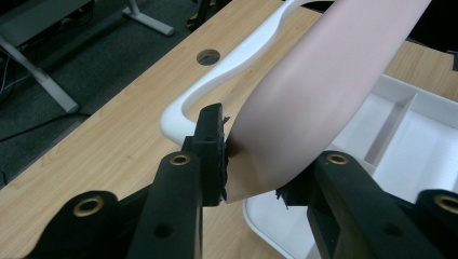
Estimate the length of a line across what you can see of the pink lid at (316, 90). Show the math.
Real size ≈ 2.8 cm
Endpoints: (281, 60), (349, 119)
Size in the image = √((349 − 281)² + (119 − 60)²) = 90 px
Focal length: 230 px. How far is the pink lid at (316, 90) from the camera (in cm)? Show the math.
Depth = focal length × real size / size in the image = 230 × 2.8 / 90 = 7.2 cm
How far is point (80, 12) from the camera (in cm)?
173.1
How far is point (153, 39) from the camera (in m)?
1.581
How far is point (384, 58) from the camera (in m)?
0.073
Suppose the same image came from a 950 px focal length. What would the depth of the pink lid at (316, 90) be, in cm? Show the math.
Depth = focal length × real size / size in the image = 950 × 2.8 / 90 = 29.6 cm
